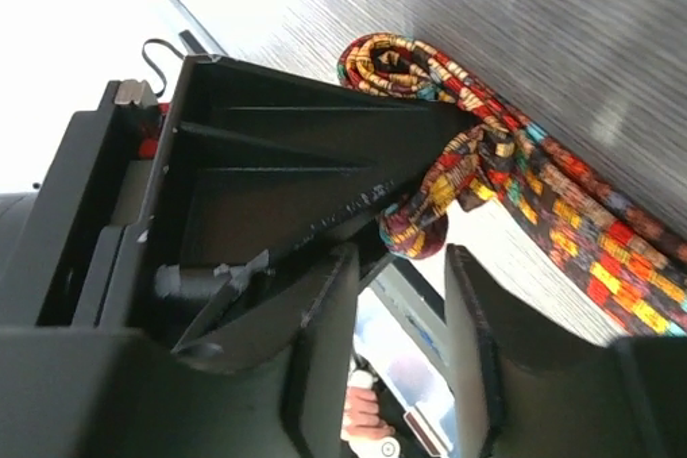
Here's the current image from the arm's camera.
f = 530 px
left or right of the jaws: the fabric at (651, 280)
Right.

